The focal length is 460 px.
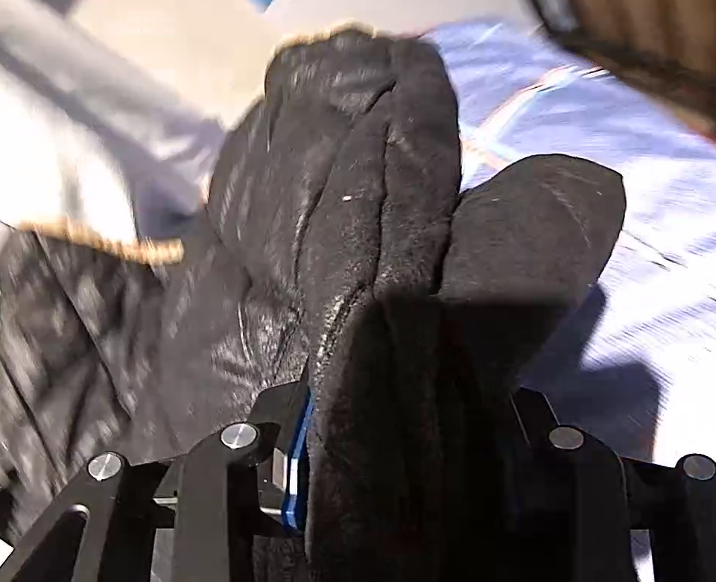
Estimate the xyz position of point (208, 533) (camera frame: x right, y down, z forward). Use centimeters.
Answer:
(-2.1, 3.3, 5.4)

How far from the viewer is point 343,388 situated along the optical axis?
0.264 feet

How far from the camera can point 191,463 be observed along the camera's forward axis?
69 mm

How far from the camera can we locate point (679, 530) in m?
0.051

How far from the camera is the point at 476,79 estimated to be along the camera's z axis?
0.441 metres

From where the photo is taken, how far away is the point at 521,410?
8.0 centimetres

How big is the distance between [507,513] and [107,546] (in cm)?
5.8

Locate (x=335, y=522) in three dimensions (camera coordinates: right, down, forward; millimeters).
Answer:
(-4, 36, 65)

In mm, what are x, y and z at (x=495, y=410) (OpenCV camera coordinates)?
(25, 23, 81)

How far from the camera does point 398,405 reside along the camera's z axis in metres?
0.079

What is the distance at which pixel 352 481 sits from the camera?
0.227ft

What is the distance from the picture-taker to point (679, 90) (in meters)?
0.693

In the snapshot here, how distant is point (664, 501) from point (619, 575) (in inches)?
1.05

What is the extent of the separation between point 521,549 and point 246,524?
0.042 metres

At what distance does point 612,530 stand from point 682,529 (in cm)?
1.6

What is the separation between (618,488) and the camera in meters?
0.056
